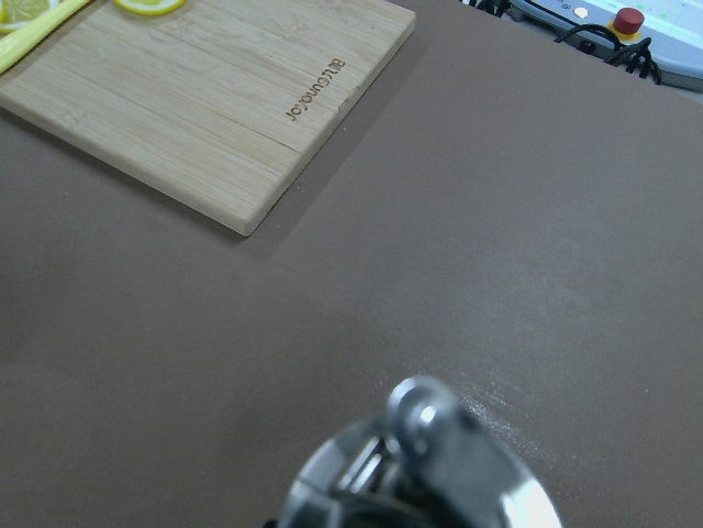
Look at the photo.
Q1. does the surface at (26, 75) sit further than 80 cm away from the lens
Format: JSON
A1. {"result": false}

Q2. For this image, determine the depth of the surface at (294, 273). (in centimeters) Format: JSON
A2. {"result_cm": 30}

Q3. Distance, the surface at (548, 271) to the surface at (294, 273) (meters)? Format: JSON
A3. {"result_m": 0.16}

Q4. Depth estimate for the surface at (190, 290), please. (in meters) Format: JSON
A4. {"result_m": 0.29}

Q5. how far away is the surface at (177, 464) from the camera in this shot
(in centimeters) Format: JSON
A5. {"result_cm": 25}

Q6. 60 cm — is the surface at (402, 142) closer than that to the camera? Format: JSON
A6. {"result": true}

